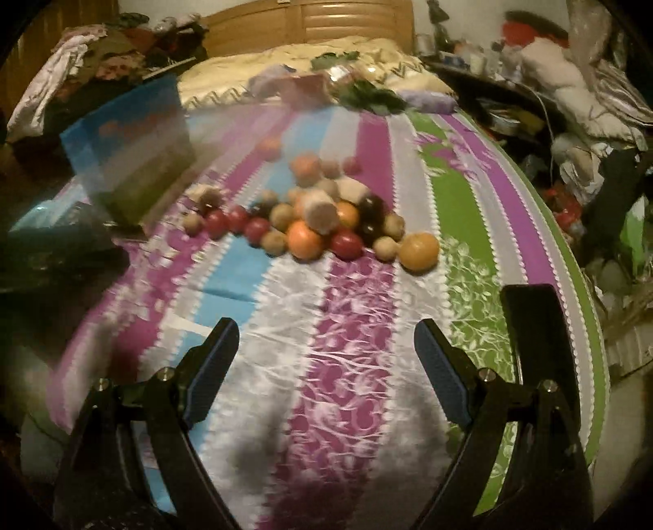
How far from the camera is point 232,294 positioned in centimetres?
22.3

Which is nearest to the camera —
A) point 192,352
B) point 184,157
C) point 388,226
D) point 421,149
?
point 192,352

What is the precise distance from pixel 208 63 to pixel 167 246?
1367 mm

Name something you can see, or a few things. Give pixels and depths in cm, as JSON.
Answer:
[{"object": "orange", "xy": [419, 252], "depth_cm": 21.2}]

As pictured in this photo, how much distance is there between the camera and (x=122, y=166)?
21.8 centimetres

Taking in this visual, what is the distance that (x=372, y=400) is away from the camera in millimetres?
152

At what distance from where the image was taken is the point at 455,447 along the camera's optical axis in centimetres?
11.9

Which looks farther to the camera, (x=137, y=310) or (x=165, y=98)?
(x=165, y=98)

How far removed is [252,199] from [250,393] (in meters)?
0.24

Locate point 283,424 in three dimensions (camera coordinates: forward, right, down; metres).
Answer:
(0.144, -0.026, 0.114)

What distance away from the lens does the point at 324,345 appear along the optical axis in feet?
0.61

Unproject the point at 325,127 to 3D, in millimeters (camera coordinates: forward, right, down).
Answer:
(463, 7, -268)

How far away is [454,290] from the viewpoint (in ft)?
0.67

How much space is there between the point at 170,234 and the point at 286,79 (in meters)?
0.46

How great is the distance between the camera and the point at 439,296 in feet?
0.67

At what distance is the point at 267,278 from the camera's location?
23.5 centimetres

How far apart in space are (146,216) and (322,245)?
0.23 meters

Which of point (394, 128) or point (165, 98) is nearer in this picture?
point (165, 98)
